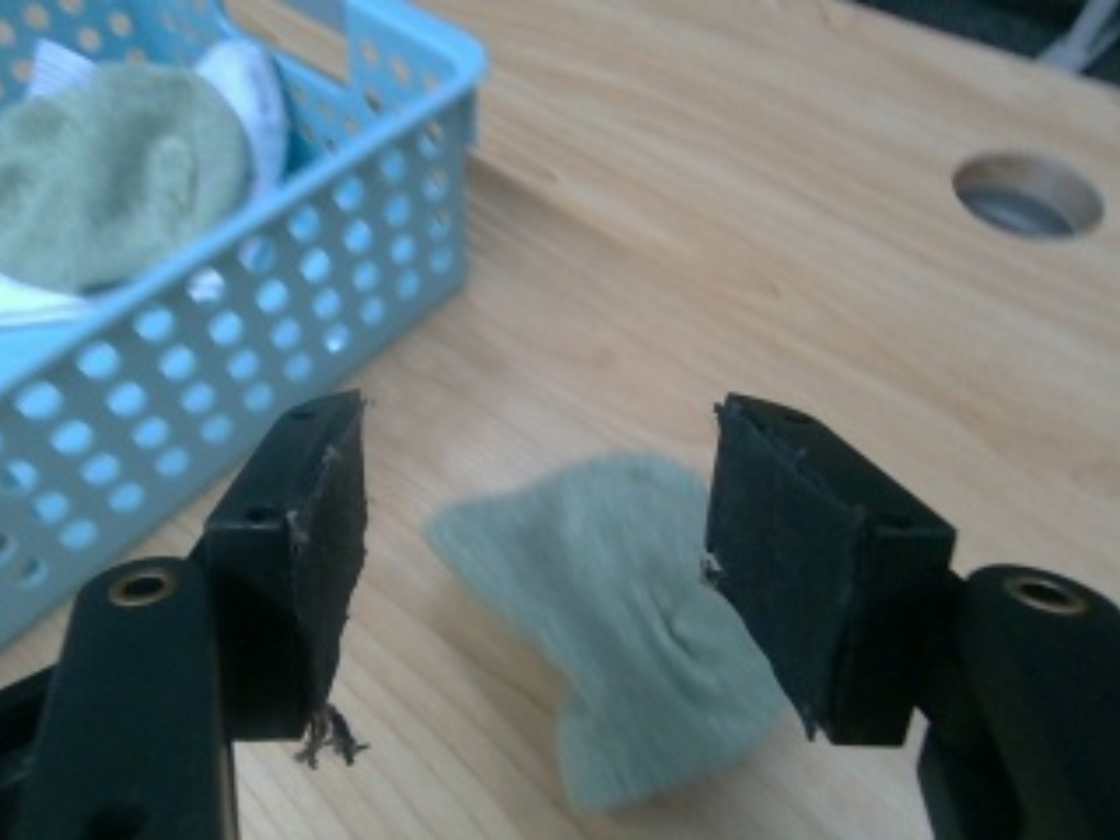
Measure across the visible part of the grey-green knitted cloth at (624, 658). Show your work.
Real size ≈ 8.0 cm
Endpoints: (552, 477), (674, 782)
Size in the image = sqrt((674 - 552)^2 + (782 - 477)^2) = 328 px
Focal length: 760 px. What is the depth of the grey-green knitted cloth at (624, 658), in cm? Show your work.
Depth = focal length * real size / size in the image = 760 * 8.0 / 328 = 18.5 cm
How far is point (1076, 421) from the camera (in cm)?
22.4
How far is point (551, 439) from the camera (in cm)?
23.4
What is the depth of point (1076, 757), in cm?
5.0
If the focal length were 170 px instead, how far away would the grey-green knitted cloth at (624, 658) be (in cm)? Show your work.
Depth = focal length * real size / size in the image = 170 * 8.0 / 328 = 4.1 cm
